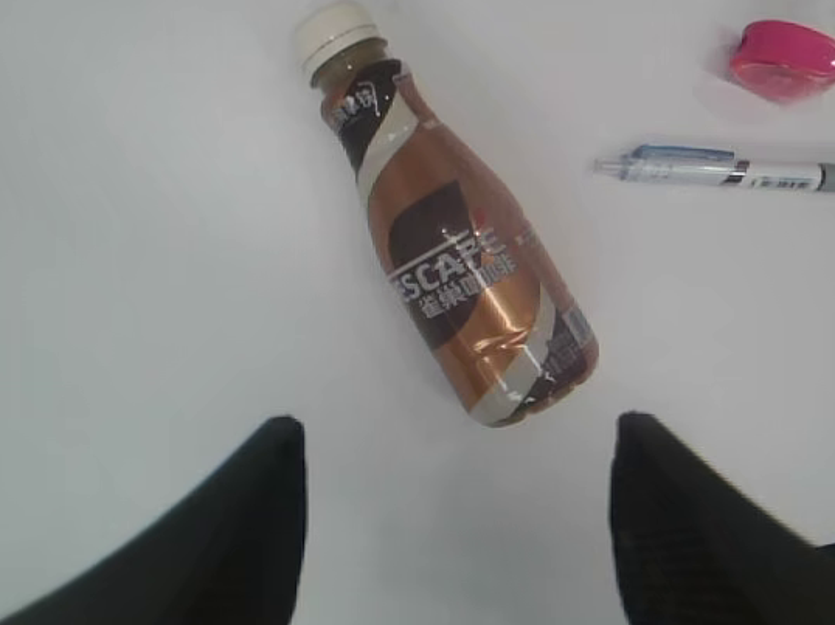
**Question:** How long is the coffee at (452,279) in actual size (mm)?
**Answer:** 163 millimetres

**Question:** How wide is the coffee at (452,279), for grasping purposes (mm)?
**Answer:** 52 millimetres

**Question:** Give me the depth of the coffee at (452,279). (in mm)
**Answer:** 266 millimetres

